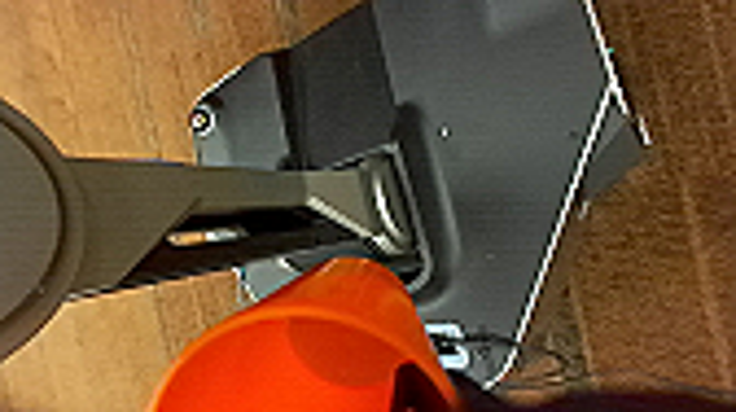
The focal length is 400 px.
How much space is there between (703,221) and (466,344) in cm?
43.9

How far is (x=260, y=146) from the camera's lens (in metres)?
0.642

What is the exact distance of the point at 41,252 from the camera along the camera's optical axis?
0.160m

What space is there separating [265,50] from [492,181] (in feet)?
2.476

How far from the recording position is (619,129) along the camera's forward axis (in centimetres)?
38.8

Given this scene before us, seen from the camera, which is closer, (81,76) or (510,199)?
(510,199)

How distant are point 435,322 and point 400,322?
35.4cm

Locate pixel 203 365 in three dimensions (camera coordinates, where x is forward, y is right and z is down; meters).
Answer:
(0.143, -0.059, 0.058)

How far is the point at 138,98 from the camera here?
4.169 feet

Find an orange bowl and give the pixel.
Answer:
[308, 352]

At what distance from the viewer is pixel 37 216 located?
0.528ft

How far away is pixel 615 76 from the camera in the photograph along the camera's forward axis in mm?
382

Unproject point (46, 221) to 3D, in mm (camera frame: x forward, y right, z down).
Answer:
(163, -133, 6)

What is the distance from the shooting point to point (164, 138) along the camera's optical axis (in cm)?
122.4

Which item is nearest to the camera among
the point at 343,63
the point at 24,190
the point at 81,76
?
the point at 24,190

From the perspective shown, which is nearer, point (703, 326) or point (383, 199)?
point (383, 199)

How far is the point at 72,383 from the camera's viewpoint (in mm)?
1785

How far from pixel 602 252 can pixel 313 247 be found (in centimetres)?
52.8
